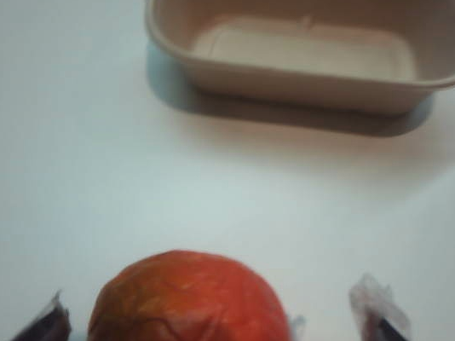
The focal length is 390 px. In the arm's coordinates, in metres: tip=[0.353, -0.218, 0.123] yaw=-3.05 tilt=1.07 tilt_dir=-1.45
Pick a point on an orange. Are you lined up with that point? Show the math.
Orange: at (180, 310)
Spot straight below the gripper: (220, 339)
Error right in the picture: about -0.012 m
Error up in the picture: about 0.008 m
Picture right, in the arm's axes = (cos(yaw), sin(yaw)) = (cos(-3.05), sin(-3.05)) = (-0.996, -0.091)
Picture up, in the arm's axes = (-sin(yaw), cos(yaw)) = (0.091, -0.996)
Move = error right * picture right + error up * picture up = -0.012 * (-0.996, -0.091) + 0.008 * (0.091, -0.996) = (0.013, -0.007) m
New position = tip + move = (0.353, -0.218) + (0.013, -0.007) = (0.366, -0.225) m
Length of the move = sqrt(0.013^2 + (-0.007)^2) = 0.015 m
Lined up (within 0.02 m)? 0.015 < 0.02, so yes
